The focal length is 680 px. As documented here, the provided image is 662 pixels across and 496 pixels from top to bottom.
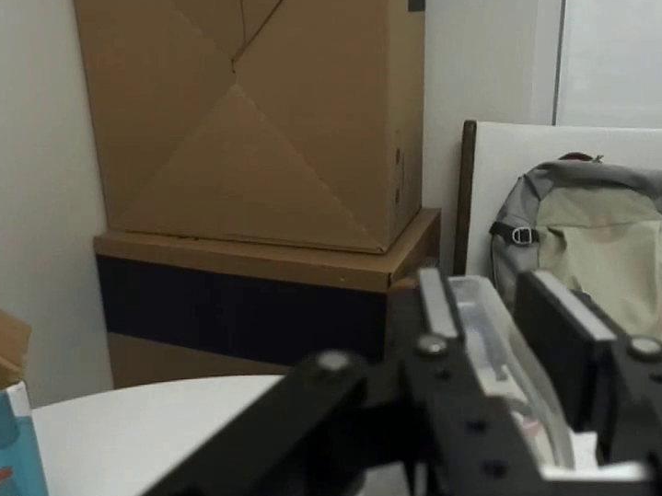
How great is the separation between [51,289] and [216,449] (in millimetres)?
1203

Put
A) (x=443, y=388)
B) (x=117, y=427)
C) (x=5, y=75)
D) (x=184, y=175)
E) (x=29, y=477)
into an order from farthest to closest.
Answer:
(x=184, y=175)
(x=5, y=75)
(x=117, y=427)
(x=29, y=477)
(x=443, y=388)

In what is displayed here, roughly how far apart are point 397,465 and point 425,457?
0.084 ft

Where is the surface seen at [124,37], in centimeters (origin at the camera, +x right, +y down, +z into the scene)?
(-35.6, -36.6, 118.2)

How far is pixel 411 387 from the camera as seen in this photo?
0.112m

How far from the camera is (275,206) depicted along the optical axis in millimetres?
1158

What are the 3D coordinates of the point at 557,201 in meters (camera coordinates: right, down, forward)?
(0.339, -0.069, 0.995)

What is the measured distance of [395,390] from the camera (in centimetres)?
12.2

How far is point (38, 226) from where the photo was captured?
3.825 feet

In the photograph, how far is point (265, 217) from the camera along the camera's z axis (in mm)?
1173

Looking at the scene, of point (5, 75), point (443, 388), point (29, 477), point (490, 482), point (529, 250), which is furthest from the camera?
point (5, 75)

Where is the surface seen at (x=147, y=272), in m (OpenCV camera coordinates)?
(-0.334, 0.045, 1.255)

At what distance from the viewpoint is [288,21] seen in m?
1.059

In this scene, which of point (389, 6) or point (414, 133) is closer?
point (389, 6)

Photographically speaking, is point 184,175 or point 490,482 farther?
point 184,175

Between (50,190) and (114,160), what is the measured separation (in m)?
0.132

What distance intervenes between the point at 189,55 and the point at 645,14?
186.0cm

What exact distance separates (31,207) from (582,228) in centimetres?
88.3

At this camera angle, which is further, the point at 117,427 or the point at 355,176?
the point at 355,176

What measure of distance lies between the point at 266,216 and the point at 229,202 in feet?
0.243

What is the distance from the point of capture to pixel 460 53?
4.002ft

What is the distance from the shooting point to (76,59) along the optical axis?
4.037ft

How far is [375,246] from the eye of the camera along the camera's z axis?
1.107m
